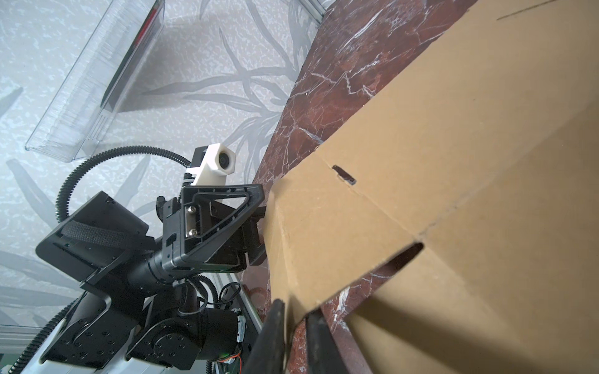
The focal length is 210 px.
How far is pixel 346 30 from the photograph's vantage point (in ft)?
1.523

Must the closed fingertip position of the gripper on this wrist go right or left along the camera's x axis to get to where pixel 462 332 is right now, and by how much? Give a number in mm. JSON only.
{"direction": "right", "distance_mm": 67}

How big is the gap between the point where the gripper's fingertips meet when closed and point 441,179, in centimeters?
8.3

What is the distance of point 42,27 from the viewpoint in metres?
0.411

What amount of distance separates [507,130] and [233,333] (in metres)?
0.366

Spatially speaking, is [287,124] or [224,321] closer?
[224,321]

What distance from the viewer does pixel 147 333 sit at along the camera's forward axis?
0.790 feet

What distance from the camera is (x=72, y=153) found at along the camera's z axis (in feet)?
1.455

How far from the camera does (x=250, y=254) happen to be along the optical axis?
246 millimetres

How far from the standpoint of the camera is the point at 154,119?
1.712 feet

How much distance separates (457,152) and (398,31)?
12.85 inches

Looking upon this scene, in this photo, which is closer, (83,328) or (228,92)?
(83,328)

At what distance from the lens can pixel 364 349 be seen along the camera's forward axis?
11.5 centimetres

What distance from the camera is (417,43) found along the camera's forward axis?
0.281 meters

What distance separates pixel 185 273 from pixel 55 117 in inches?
19.45

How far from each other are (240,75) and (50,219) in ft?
1.787

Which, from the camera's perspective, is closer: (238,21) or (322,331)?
(322,331)

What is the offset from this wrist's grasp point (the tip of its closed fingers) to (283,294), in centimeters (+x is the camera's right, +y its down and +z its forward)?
(-0.3, -0.2, 0.9)

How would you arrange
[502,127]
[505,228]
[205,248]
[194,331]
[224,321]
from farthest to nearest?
[224,321] → [194,331] → [205,248] → [502,127] → [505,228]

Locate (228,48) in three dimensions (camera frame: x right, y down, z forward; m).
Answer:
(-0.174, -0.358, 0.577)

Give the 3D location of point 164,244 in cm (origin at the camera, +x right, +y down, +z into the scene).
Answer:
(-11.3, 4.7, 18.8)

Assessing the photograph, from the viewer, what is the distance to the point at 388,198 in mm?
100

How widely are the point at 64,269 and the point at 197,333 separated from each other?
6.30 inches

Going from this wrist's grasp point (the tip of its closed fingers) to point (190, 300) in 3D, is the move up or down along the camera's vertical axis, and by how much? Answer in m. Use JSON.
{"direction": "down", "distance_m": 0.097}

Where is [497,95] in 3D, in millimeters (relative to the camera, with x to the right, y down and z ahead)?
(98, -42, 101)

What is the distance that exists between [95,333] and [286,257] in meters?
0.238

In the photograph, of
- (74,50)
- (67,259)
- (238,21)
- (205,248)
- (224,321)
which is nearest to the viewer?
(205,248)
